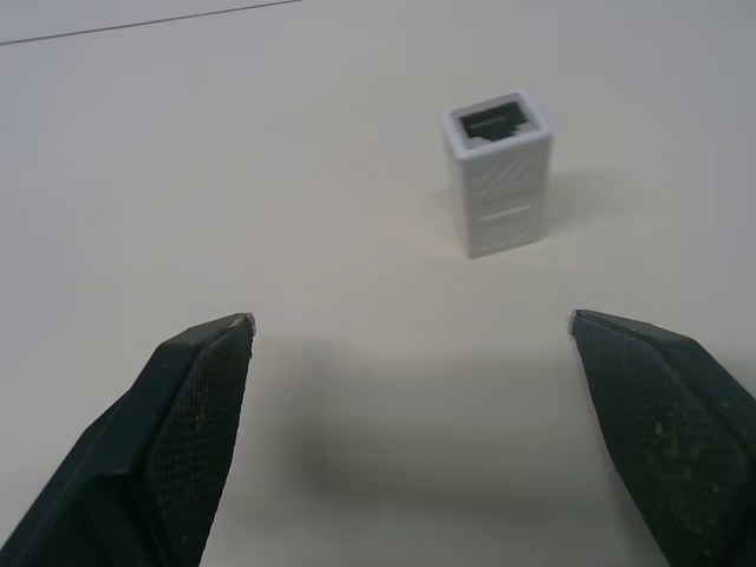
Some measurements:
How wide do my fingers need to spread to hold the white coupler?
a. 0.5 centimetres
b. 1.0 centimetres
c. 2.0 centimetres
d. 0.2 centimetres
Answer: c
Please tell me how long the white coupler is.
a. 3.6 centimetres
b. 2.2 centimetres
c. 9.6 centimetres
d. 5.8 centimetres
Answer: a
